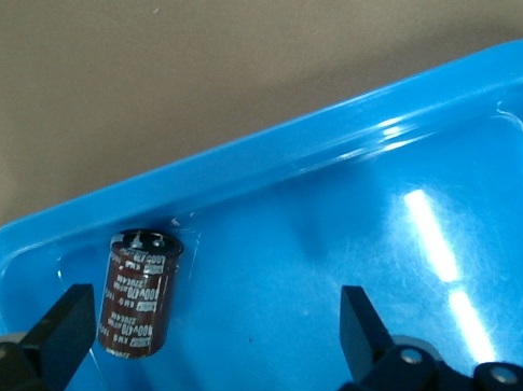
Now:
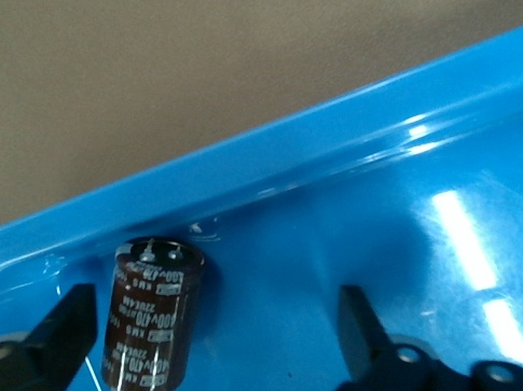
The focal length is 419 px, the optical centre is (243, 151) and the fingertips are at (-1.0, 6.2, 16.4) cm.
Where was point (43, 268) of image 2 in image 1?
[48, 255]
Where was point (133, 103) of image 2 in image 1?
[124, 120]
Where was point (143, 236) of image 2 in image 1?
[133, 228]
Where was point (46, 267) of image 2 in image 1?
[51, 254]
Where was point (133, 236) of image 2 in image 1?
[124, 228]
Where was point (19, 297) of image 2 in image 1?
[30, 279]
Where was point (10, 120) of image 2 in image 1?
[19, 131]
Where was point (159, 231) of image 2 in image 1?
[145, 224]
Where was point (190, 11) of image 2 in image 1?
[172, 47]
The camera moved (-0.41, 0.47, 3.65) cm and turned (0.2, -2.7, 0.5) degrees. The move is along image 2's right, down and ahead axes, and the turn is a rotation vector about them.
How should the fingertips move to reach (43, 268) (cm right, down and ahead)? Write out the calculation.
Match in image 1: (48, 255)
Lens distortion: small
Corrected for the turn = (48, 255) rotated by (-0.2, 2.7, -0.5) degrees = (72, 256)
Shift in x = 72 - 43 = 29 px
Pixels from centre = 72 - 243 = -171 px
Depth = (focal length * move right - pixels from centre * move ahead) / shift = (419 * (-0.41) - (-171) * 3.65) / 29 = (-171.79 - (-624.15)) / 29 = 452.36 / 29 = 15.6 cm
Right of the camera = (x - centre x) * depth / focal length = (43 - 243) * 15.6 / 419 = -7.4 cm
Down from the camera = (y - centre y) * depth / focal length = (268 - 151) * 15.6 / 419 = 4.4 cm
Offset = (right, down, depth) - fingertips = (-7.4, 4.4, 15.6) - (-1.0, 6.2, 16.4) = (-6.4, -1.8, -0.8) cm
Would the fingertips close on that exact spot? no
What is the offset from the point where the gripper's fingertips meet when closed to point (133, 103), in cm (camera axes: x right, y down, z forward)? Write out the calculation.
Match in image 1: (124, 120)
Lens distortion: small
Corrected for the turn = (124, 120) rotated by (-0.2, 2.7, -0.5) degrees = (145, 123)
Shift in y = 123 - 103 = 20 px
Pixels from centre = 123 - 151 = -28 px
Depth = (focal length * move down - pixels from centre * move ahead) / shift = (419 * 0.47 - (-28) * 3.65) / 20 = (196.93 - (-102.2)) / 20 = 299.13 / 20 = 15.0 cm
Right of the camera = (x - centre x) * depth / focal length = (133 - 243) * 15.0 / 419 = -3.9 cm
Down from the camera = (y - centre y) * depth / focal length = (103 - 151) * 15.0 / 419 = -1.7 cm
Offset = (right, down, depth) - fingertips = (-3.9, -1.7, 15.0) - (-1.0, 6.2, 16.4) = (-2.9, -7.9, -1.4) cm
Would the fingertips close on that exact spot? no
